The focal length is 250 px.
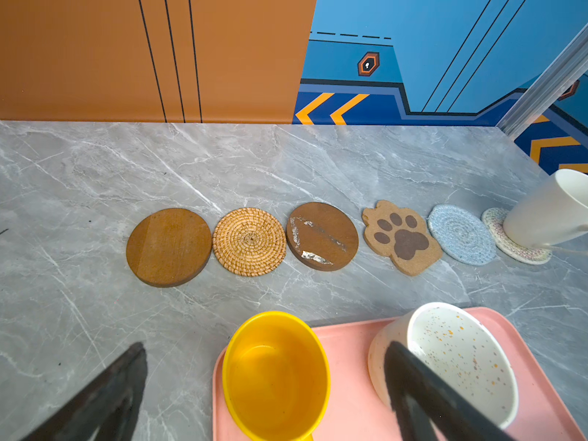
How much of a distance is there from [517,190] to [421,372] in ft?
2.060

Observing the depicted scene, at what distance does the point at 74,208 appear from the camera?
0.323 metres

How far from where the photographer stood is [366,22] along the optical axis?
1.491 ft

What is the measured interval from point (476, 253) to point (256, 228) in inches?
13.62

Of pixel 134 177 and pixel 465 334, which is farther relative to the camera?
pixel 134 177

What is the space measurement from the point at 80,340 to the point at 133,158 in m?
0.271

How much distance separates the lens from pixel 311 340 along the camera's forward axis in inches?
8.18

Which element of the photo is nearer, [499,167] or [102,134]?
[102,134]

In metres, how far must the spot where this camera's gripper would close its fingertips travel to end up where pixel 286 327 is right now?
0.134

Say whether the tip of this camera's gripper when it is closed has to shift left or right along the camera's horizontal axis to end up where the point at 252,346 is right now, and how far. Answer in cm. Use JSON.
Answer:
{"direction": "left", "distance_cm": 3.6}

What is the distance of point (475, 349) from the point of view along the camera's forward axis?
0.256m

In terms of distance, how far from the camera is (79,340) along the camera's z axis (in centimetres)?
24.4

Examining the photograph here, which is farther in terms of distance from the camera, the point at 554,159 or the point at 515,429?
the point at 554,159

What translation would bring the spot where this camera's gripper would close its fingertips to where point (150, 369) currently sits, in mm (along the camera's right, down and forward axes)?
(-140, 97, 152)

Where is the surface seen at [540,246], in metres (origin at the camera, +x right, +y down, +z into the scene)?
(0.385, 0.037, 0.440)

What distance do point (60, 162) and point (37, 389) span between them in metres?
0.312

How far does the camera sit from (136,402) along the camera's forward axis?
3.22 inches

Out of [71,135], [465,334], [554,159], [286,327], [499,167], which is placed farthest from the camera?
[554,159]

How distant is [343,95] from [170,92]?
1.176 feet

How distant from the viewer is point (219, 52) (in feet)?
1.389

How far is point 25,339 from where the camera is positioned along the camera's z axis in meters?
0.233

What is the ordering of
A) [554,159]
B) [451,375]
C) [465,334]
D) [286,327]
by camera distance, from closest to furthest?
[286,327]
[465,334]
[451,375]
[554,159]

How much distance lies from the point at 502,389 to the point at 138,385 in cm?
27.9

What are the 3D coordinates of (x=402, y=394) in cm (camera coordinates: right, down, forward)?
(3.6, 5.6, 9.1)

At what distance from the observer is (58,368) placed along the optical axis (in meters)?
0.228

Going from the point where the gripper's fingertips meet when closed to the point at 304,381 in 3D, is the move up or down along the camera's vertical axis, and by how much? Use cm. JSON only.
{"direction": "down", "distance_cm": 9.1}

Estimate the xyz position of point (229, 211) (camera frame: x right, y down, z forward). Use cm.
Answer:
(-10.4, -1.3, 37.8)
